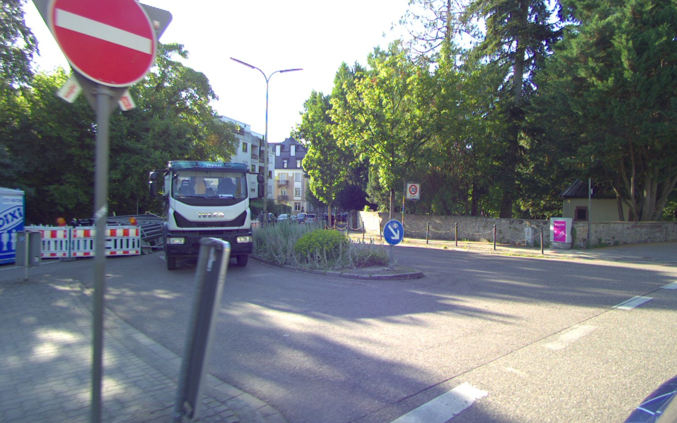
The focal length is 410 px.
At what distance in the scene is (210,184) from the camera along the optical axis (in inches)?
472

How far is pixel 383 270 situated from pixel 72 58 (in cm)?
822

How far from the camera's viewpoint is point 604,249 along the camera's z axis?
16.4 m

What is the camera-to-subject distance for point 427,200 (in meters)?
23.8

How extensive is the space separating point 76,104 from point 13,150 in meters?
4.89

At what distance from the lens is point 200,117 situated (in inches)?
1252

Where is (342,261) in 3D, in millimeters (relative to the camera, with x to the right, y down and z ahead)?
(97, 1257, 10762)

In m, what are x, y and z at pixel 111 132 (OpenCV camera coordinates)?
(-10.99, -3.69, 19.24)

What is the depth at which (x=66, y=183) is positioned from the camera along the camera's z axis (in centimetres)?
1895

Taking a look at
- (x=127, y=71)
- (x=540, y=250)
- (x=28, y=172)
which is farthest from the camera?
(x=28, y=172)

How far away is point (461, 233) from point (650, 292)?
1496 cm

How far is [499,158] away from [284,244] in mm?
19474

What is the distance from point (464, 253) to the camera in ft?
51.0

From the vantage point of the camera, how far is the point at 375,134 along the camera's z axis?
22416 millimetres

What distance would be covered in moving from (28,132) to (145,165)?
495cm

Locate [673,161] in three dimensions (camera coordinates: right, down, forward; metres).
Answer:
(15.04, -2.16, 18.92)

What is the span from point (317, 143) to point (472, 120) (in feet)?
44.7

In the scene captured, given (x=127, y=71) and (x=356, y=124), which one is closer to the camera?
(x=127, y=71)

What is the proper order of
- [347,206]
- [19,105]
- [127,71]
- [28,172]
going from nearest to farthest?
1. [127,71]
2. [19,105]
3. [28,172]
4. [347,206]

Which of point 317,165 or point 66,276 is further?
point 317,165

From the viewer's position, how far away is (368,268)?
10041 millimetres

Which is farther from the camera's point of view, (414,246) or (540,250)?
(414,246)

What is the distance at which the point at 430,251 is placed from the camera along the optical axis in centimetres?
1600
